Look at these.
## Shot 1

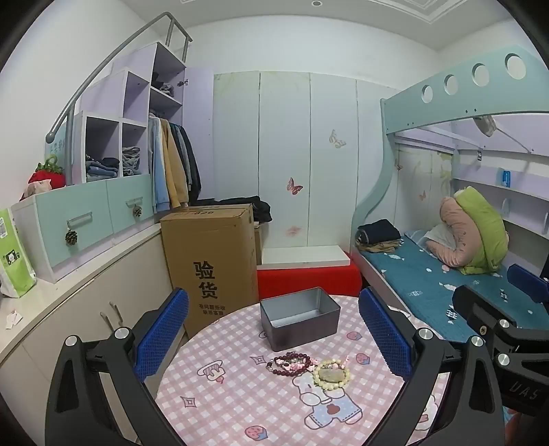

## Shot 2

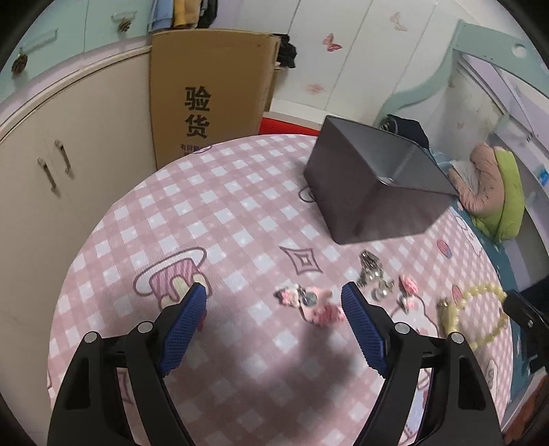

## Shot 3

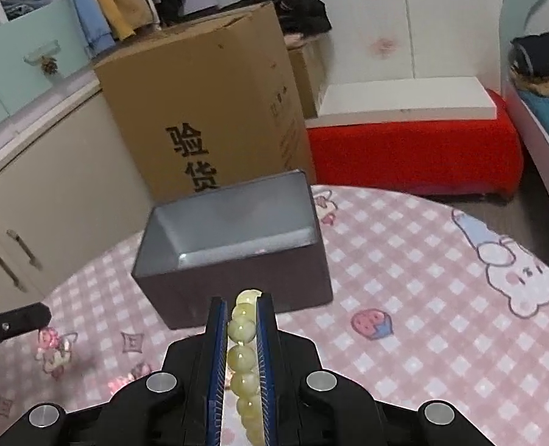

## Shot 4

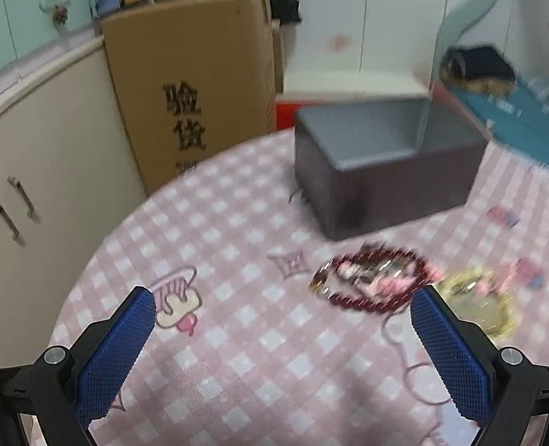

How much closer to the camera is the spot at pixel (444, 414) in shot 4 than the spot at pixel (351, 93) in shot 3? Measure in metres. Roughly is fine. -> 1.2 m
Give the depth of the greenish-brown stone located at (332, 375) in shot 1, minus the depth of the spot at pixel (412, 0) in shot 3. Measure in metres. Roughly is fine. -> -0.9 m
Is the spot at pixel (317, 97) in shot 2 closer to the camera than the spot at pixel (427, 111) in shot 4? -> no
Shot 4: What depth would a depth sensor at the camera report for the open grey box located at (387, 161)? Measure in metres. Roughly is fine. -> 0.2 m
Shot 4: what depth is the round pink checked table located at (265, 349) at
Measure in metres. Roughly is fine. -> 0.2 m
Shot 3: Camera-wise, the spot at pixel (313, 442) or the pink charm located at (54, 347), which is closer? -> the spot at pixel (313, 442)
